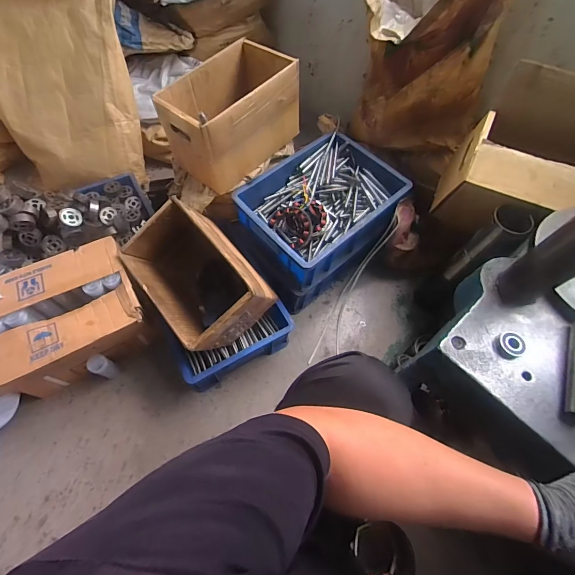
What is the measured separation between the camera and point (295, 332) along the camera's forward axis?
1.05 metres

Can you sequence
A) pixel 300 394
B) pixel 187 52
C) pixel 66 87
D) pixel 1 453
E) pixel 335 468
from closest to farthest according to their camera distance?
pixel 335 468 → pixel 300 394 → pixel 1 453 → pixel 66 87 → pixel 187 52

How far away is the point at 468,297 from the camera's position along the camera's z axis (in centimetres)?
63.4

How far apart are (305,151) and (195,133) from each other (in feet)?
1.18

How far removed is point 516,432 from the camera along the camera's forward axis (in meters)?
0.54

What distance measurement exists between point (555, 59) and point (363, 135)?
1.597 ft

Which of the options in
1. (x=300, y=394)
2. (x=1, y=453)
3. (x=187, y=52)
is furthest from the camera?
(x=187, y=52)

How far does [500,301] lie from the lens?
605mm

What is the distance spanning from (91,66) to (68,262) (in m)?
0.65

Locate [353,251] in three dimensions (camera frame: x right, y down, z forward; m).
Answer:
(0.189, -0.107, 1.000)

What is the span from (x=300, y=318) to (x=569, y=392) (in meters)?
0.65

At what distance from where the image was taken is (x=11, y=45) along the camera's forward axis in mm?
966

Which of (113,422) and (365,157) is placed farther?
(365,157)

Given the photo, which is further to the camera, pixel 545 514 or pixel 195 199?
pixel 195 199

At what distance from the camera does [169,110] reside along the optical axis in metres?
0.72

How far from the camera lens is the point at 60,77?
0.99 meters

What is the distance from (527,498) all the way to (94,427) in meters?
0.92

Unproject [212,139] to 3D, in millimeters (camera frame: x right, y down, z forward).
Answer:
(-168, -328, 722)

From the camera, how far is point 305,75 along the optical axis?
1.41m

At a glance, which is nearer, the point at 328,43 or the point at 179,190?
the point at 179,190

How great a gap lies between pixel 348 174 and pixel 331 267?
11.38 inches

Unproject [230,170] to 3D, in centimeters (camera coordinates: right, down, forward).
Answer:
(-14.8, -29.9, 83.3)

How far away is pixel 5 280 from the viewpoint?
0.74 meters
